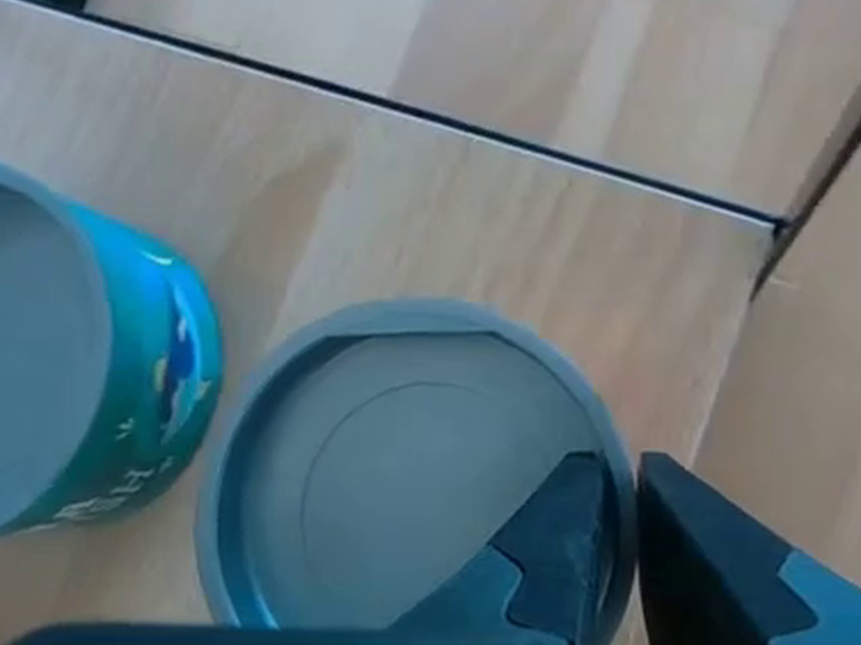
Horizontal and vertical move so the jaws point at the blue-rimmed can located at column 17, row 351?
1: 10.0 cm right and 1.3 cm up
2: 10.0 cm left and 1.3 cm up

2

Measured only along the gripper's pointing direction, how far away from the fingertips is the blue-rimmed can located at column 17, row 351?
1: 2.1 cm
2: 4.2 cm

1

